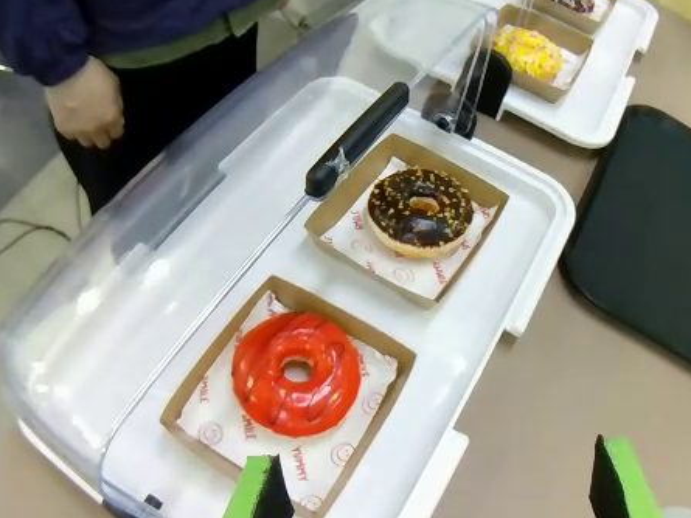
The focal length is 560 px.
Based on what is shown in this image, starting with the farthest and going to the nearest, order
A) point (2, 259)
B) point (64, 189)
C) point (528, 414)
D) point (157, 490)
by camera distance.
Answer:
1. point (64, 189)
2. point (2, 259)
3. point (528, 414)
4. point (157, 490)

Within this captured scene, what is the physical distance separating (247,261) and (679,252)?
1.430 ft

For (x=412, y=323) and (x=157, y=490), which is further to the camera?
(x=412, y=323)

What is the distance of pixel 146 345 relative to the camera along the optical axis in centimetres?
42.3

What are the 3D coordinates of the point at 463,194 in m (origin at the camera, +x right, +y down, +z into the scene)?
(0.104, -0.058, 0.491)

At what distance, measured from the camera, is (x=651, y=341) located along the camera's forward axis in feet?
1.507

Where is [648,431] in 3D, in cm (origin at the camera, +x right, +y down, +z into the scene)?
(25.5, 14.5, 41.2)

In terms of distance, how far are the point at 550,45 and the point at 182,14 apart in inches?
17.87

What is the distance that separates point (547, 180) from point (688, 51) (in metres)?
0.514

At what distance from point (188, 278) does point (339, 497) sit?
216mm

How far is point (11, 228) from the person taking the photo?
162.2cm

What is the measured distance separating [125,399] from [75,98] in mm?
397

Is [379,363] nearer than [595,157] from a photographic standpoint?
Yes

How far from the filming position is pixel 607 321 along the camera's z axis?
1.538 feet

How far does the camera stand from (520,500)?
1.243 ft

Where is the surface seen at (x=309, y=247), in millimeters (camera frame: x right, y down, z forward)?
(-31, -10, 486)

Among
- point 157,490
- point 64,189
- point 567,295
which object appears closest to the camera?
point 157,490

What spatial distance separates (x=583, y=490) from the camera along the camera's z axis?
384mm

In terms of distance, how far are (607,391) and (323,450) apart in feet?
0.800

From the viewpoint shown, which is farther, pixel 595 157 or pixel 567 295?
pixel 595 157

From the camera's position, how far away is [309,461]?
15.00 inches

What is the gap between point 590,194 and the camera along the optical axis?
0.544m

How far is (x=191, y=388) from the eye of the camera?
397mm
